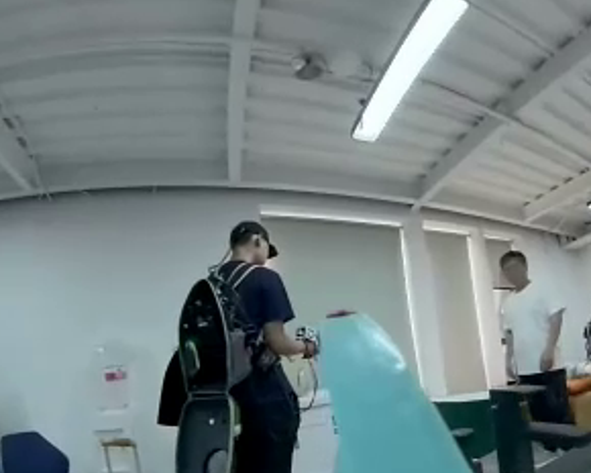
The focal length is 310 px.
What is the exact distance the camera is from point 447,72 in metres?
2.060

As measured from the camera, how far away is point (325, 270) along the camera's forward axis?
3.173 m

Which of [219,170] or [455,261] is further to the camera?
[455,261]

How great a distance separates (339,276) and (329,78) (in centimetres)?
179.1

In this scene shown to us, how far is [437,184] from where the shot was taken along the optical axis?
3.074m

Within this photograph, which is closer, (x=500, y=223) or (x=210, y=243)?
(x=210, y=243)

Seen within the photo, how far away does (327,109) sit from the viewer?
2.541 meters

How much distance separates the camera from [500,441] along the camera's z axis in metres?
0.298

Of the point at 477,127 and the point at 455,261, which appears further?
the point at 455,261

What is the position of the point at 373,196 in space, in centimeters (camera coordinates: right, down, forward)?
(79.7, -44.0, 330.1)

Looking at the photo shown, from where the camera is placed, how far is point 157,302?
269.8 centimetres

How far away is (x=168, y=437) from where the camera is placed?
7.287ft

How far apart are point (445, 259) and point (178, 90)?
3171 millimetres

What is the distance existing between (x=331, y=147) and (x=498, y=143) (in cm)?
160.0

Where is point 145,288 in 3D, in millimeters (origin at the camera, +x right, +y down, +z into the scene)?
(-1286, 377, 2738)

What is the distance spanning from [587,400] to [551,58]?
2888mm

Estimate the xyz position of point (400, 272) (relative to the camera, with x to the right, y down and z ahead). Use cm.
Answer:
(113.7, 36.6, 331.1)

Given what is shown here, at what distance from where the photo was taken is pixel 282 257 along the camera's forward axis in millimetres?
3153

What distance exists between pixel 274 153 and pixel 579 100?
2718mm

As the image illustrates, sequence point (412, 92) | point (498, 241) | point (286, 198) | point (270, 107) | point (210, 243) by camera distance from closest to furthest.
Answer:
point (412, 92) < point (270, 107) < point (210, 243) < point (286, 198) < point (498, 241)

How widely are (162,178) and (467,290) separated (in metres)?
3.500

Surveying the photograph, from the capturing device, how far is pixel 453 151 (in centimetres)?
280.4

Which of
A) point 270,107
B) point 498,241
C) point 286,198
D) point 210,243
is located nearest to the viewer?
point 270,107
